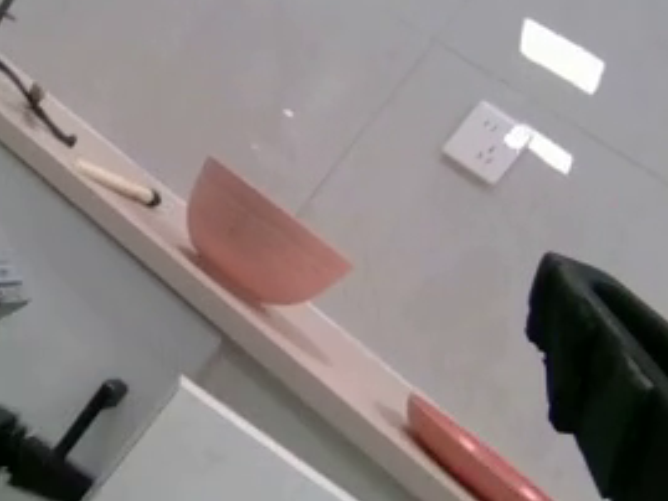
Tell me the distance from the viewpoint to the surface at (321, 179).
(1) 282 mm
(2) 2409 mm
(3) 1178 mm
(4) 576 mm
(3)
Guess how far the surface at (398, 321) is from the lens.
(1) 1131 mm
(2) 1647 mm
(1)
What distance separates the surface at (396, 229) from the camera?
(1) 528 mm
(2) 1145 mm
(2)
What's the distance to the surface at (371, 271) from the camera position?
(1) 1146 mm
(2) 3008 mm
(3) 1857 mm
(1)
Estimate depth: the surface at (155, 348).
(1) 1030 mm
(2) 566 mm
(2)
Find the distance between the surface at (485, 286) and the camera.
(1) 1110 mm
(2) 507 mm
(1)
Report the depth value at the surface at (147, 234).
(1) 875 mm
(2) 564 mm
(2)
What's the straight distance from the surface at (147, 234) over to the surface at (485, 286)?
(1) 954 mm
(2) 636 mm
(2)
